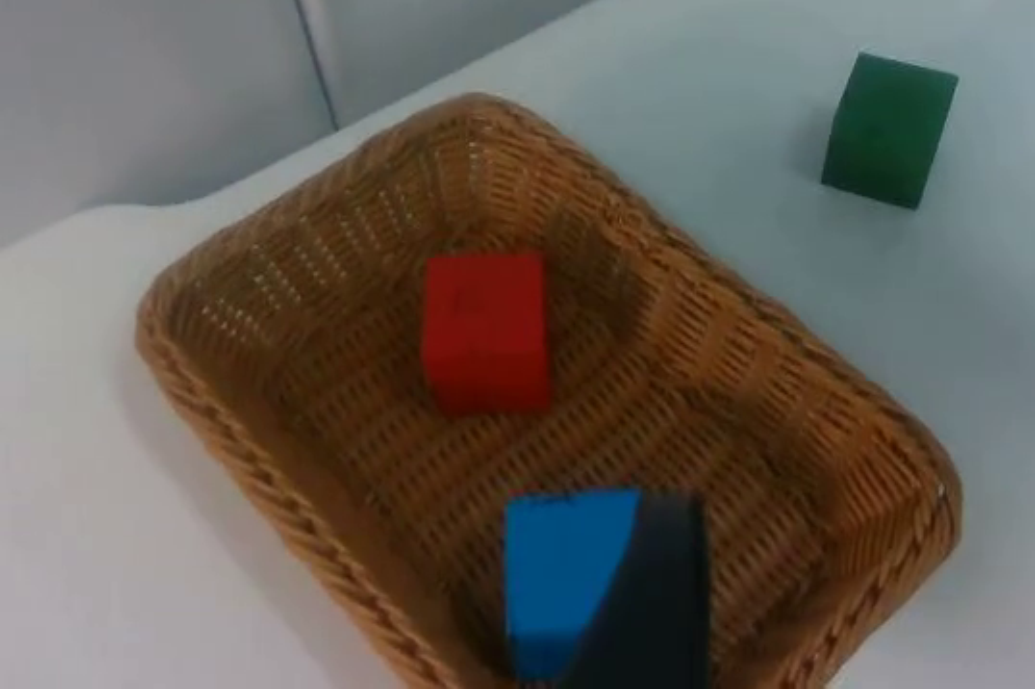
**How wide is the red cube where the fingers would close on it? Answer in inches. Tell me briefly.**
Probably around 1.9 in.

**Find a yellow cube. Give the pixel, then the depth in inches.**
I don't see the yellow cube anywhere in the frame.

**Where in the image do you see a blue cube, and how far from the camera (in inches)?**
(555,576), 15.9 in

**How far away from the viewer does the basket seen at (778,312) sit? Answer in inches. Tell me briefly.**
Looks like 18.4 in.

